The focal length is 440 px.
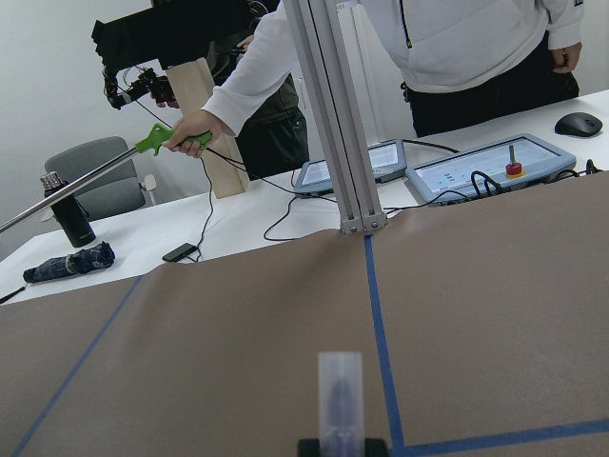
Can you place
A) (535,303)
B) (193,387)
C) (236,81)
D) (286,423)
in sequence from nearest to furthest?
1. (286,423)
2. (535,303)
3. (193,387)
4. (236,81)

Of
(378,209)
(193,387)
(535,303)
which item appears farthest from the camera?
(378,209)

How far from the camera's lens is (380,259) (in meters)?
0.597

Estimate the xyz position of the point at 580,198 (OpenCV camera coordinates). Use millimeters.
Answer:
(371, -38, 589)

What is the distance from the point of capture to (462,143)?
117.9cm

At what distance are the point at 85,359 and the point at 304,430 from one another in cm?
35.3

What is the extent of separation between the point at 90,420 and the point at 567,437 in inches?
17.88

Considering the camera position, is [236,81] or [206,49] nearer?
[236,81]

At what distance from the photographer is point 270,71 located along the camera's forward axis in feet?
3.238

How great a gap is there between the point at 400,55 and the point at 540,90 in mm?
413

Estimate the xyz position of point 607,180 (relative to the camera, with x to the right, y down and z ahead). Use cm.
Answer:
(42.2, -6.5, 61.0)

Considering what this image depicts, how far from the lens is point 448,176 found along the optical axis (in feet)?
3.148

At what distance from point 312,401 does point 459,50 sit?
1043 millimetres

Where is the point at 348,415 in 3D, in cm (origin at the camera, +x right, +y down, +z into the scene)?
(1.5, 6.4, 14.8)

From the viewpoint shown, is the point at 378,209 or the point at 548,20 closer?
the point at 378,209

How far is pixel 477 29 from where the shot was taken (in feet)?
3.660

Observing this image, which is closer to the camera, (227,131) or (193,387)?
(193,387)

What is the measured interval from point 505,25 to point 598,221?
2.576 feet

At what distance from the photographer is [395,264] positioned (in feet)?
1.889

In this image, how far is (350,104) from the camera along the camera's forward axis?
0.598m

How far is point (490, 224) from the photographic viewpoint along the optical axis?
0.597 metres

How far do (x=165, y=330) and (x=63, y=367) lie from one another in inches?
5.59

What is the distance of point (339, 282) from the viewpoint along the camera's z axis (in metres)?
0.576
